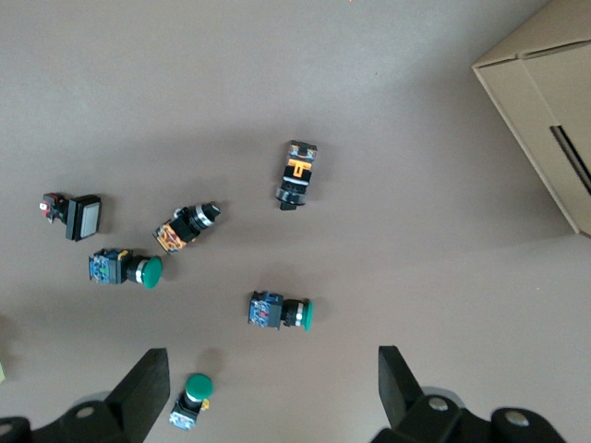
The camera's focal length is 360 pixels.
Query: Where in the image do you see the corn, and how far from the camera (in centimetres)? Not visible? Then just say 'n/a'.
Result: n/a
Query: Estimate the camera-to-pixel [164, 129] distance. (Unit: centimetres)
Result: Roughly 40.1 centimeters.
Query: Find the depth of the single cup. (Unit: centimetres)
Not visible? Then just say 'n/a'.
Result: n/a
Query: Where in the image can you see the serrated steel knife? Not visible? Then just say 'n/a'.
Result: n/a
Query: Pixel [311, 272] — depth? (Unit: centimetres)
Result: Roughly 45.2 centimeters.
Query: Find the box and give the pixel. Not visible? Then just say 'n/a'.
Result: [545, 102]
